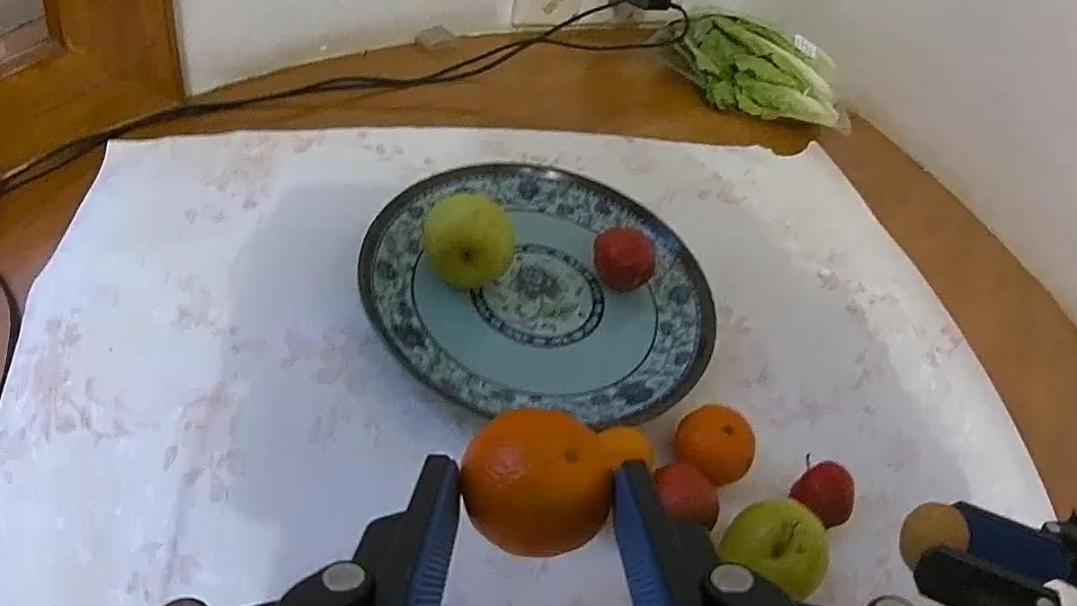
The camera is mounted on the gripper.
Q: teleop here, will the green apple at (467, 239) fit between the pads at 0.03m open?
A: no
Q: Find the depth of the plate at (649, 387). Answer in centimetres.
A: 24.2cm
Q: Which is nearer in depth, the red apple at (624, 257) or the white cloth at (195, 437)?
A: the white cloth
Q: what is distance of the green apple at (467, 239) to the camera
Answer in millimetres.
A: 241mm
